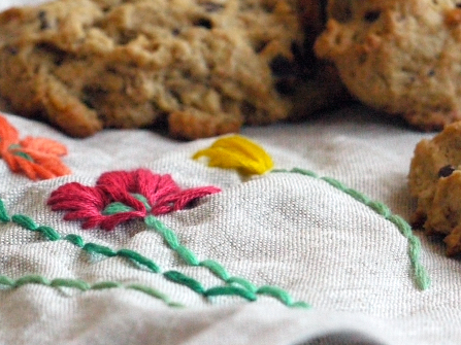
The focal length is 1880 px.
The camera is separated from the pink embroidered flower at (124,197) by 0.353 m.
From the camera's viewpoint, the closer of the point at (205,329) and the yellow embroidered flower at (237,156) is the point at (205,329).
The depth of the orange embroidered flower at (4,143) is 0.380 m.
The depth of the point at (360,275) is 0.333 m.
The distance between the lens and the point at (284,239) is 0.343 m.
